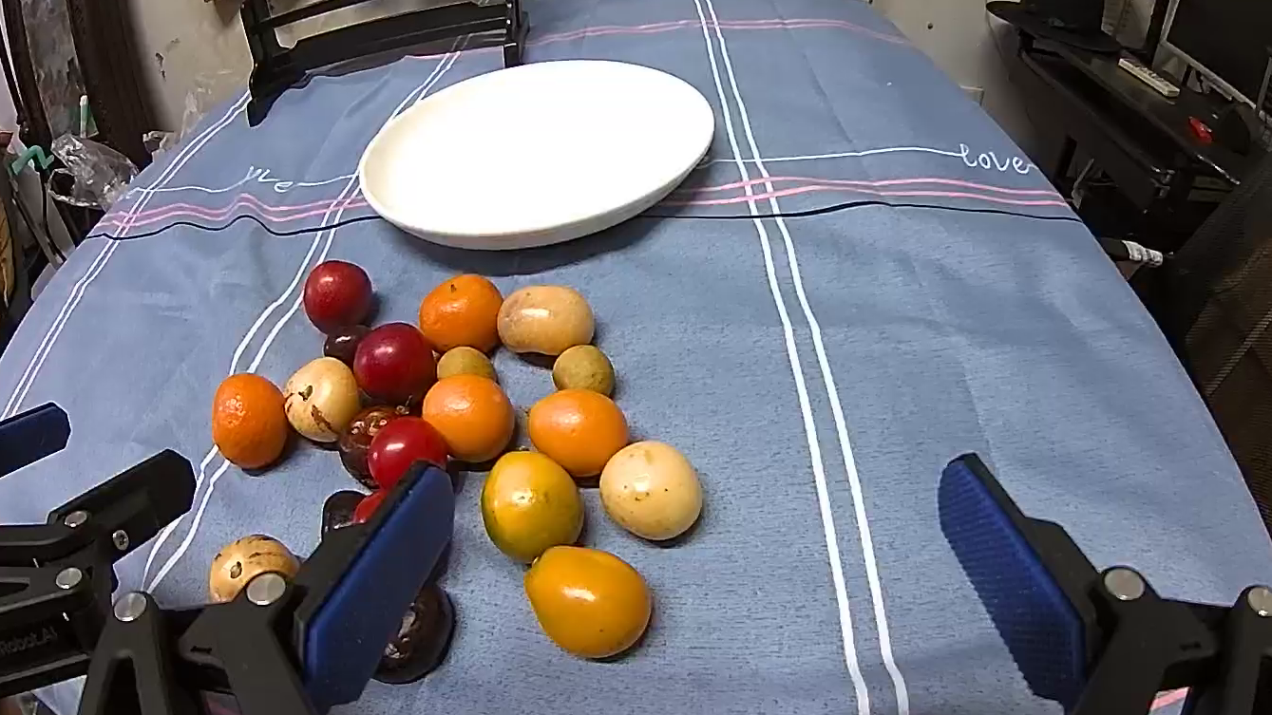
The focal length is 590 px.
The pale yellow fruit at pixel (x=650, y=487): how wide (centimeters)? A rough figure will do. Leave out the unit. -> 3
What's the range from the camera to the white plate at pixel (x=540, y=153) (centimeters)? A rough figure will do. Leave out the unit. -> 41
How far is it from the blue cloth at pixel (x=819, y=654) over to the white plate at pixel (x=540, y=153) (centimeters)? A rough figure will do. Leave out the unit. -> 37
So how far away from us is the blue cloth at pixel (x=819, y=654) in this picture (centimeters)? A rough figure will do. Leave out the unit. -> 17
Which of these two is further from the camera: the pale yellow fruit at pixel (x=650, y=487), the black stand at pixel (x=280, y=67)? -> black stand
